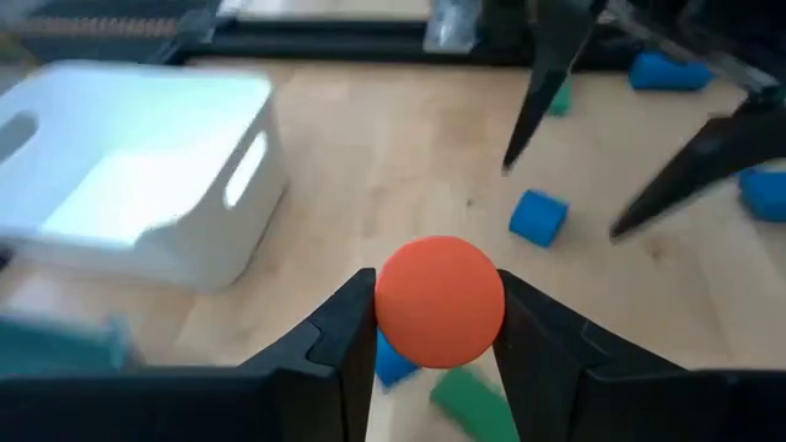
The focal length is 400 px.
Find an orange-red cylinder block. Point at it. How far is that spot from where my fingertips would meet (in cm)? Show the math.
Where the fingertips would meet: at (433, 294), depth ≈ 11.0 cm
Orange-red cylinder block: at (441, 301), depth ≈ 8.8 cm
Ahead = object depth - fingertip depth = 8.8 - 11.0 = -2.2 cm
Right of the fingertips ≈ 0.0 cm
Down from the fingertips ≈ -0.2 cm
Distance = sqrt(ahead^2 + right^2 + down^2) = sqrt((-2.2)^2 + 0.0^2 + (-0.2)^2) = 2.2 cm
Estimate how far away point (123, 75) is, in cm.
30.0
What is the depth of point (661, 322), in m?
0.24
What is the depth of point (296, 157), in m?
0.35
